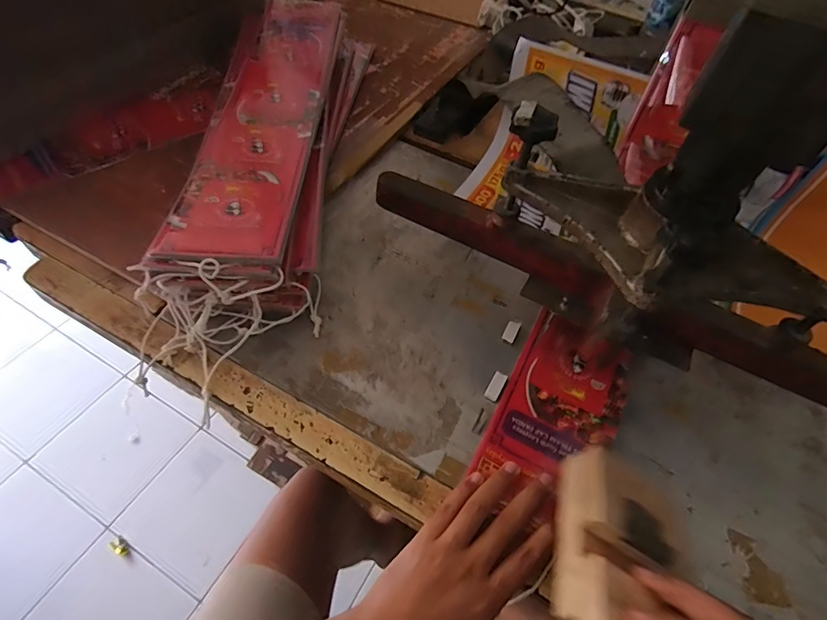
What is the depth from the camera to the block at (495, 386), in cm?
42.3
